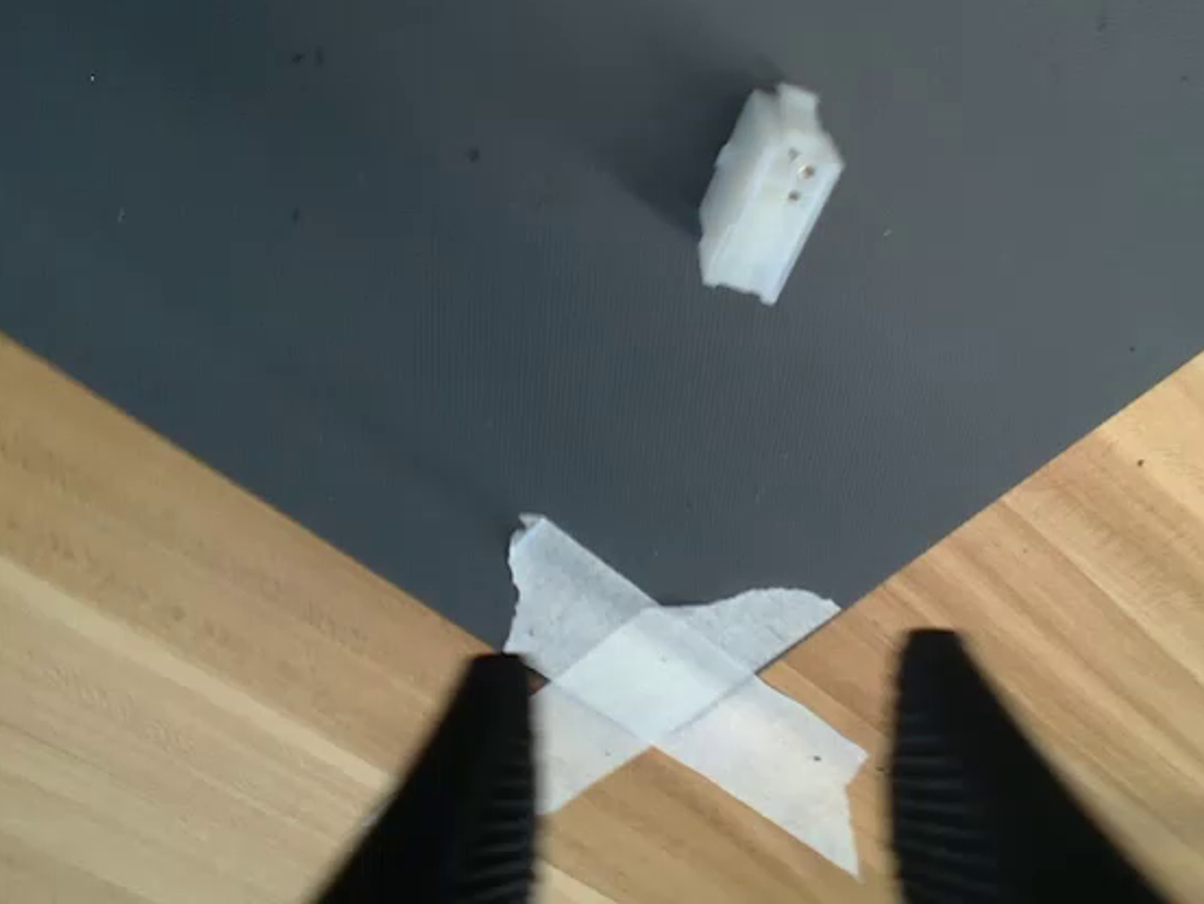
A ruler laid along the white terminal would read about 1.3 in.
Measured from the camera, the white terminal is 7.7 in away.
